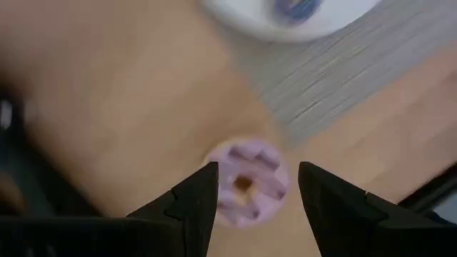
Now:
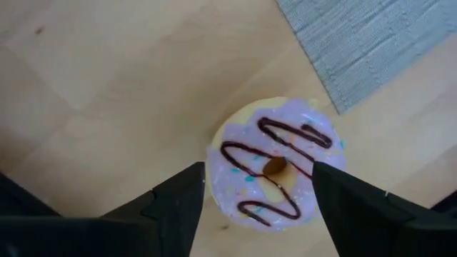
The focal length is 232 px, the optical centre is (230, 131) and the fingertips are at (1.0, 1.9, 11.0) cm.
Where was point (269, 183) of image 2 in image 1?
[238, 192]
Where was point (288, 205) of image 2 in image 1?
[251, 208]
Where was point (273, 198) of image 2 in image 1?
[239, 204]
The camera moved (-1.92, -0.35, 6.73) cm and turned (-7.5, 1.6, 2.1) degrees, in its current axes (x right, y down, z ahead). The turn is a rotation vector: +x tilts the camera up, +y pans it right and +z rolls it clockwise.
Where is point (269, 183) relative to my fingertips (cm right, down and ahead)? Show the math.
Match in image 1: (238, 192)
Lens distortion: small
With the camera's turn undone = (238, 192) rotated by (7.5, -1.6, -2.1) degrees = (233, 160)
Shift in x = 233 - 269 = -36 px
Pixels from centre = 233 - 230 = 3 px
Depth = (focal length * move right - pixels from centre * move ahead) / shift = (232 * (-1.92) - 3 * 6.73) / (-36) = (-445.44 - 20.19) / (-36) = -465.63 / (-36) = 12.9 cm
Right of the camera = (x - centre x) * depth / focal length = (269 - 230) * 12.9 / 232 = 2.2 cm
Down from the camera = (y - centre y) * depth / focal length = (183 - 131) * 12.9 / 232 = 2.9 cm
Offset = (right, down, depth) - fingertips = (2.2, 2.9, 12.9) - (1.0, 1.9, 11.0) = (1.2, 1.0, 1.9) cm
If I closed now, would that point be between the fingertips? maybe
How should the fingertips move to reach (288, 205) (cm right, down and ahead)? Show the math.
Match in image 1: (251, 208)
Lens distortion: small
With the camera's turn undone = (251, 208) rotated by (7.5, -1.6, -2.1) degrees = (246, 175)
Shift in x = 246 - 288 = -42 px
Pixels from centre = 246 - 230 = 16 px
Depth = (focal length * move right - pixels from centre * move ahead) / shift = (232 * (-1.92) - 16 * 6.73) / (-42) = (-445.44 - 107.68) / (-42) = -553.12 / (-42) = 13.2 cm
Right of the camera = (x - centre x) * depth / focal length = (288 - 230) * 13.2 / 232 = 3.3 cm
Down from the camera = (y - centre y) * depth / focal length = (205 - 131) * 13.2 / 232 = 4.2 cm
Offset = (right, down, depth) - fingertips = (3.3, 4.2, 13.2) - (1.0, 1.9, 11.0) = (2.3, 2.3, 2.2) cm
If I closed now, would that point be between the fingertips? no
